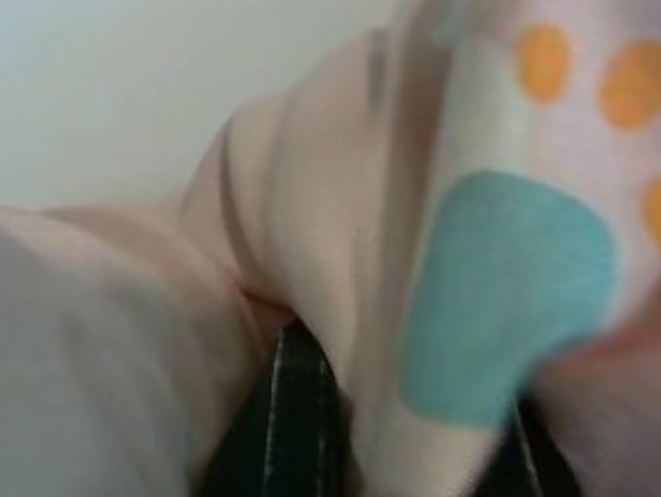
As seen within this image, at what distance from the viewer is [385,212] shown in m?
0.082

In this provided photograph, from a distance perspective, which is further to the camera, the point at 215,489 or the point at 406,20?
the point at 406,20

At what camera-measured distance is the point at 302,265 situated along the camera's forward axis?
0.289ft

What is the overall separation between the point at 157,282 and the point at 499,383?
4.9 cm

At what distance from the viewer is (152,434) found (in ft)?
0.233

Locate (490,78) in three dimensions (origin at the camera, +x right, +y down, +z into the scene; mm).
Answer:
(14, -15, 62)

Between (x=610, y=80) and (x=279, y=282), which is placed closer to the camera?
(x=610, y=80)

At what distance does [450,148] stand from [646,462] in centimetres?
3.7

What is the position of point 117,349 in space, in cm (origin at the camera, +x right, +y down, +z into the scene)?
(-2.2, 1.0, 7.4)

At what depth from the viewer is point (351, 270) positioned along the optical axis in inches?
3.26

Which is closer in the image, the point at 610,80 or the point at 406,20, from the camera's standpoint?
the point at 610,80

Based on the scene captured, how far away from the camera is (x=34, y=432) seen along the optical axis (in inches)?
2.40

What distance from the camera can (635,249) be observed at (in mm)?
63

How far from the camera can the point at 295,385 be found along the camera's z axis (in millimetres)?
76

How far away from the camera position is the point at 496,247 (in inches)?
2.41

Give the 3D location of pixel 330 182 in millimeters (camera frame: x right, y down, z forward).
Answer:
(0, -8, 91)

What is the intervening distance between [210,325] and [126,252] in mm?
16

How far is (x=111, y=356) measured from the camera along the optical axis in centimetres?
7.2

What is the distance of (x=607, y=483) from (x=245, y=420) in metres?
0.037

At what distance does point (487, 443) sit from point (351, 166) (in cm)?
3.9
